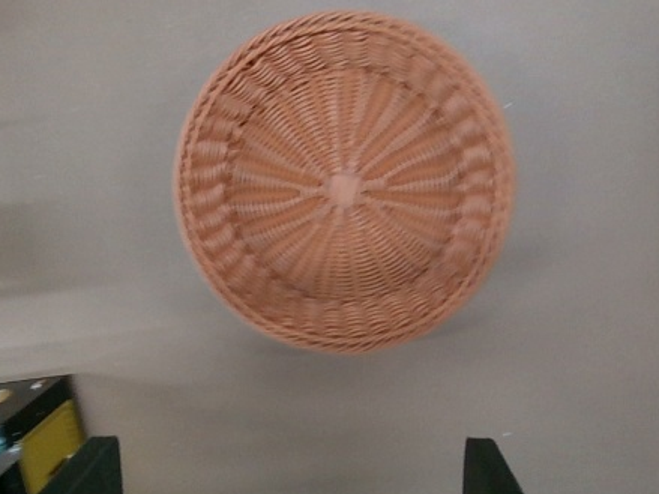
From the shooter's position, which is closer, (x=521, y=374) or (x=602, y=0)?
(x=602, y=0)

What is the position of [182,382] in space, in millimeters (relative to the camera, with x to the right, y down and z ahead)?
(-153, 141, 606)

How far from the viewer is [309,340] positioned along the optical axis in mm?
526

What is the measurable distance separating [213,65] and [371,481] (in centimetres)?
44.9

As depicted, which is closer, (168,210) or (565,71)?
(565,71)

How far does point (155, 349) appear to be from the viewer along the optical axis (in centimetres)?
60.2

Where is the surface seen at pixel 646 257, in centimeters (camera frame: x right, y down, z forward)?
(30.3, 1.0, 54.8)

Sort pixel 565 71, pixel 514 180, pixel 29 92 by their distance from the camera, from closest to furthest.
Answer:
pixel 514 180 < pixel 565 71 < pixel 29 92

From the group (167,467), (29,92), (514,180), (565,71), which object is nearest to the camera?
(514,180)

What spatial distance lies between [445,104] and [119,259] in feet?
1.148

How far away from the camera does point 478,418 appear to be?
0.589m

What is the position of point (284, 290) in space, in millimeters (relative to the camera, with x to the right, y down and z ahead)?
(-43, 42, 561)

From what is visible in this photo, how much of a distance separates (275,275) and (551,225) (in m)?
0.268

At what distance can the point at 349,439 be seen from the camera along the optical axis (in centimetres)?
60.3

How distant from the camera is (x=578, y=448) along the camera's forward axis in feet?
1.924

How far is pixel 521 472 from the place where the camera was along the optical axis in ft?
1.955

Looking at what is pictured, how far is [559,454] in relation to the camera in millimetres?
589

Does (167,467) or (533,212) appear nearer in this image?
(533,212)

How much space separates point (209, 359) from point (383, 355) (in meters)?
0.179

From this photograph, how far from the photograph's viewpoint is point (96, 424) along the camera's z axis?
24.44 inches

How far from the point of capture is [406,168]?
54.0cm

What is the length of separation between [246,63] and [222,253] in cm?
17.0

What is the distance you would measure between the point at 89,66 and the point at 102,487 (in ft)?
1.666
